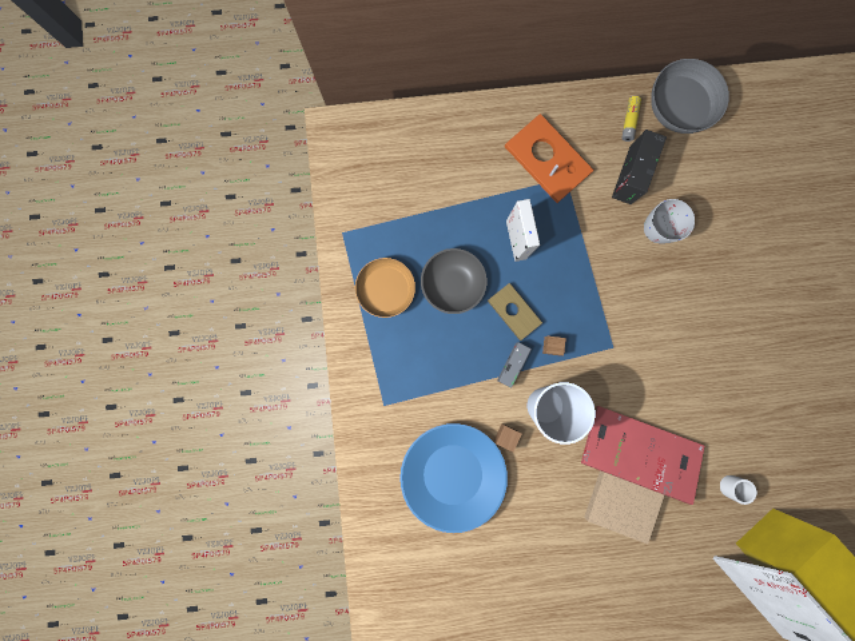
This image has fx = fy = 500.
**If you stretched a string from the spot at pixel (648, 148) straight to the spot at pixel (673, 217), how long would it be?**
roughly 12 cm

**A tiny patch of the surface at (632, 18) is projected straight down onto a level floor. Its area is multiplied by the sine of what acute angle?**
roughly 0°

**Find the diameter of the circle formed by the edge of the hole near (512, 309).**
roughly 2 cm

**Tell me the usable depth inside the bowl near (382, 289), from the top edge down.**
roughly 2 cm

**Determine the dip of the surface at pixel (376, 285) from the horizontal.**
roughly 0°

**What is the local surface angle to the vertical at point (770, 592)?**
roughly 17°

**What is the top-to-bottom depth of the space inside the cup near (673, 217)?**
roughly 4 cm

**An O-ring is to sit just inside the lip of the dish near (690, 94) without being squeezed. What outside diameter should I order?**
roughly 11 cm

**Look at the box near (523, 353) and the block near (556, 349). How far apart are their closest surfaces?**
roughly 2 cm

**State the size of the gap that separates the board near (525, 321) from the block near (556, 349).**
roughly 2 cm

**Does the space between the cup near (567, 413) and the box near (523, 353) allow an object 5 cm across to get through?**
no

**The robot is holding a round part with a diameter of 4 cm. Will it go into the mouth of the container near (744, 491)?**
no

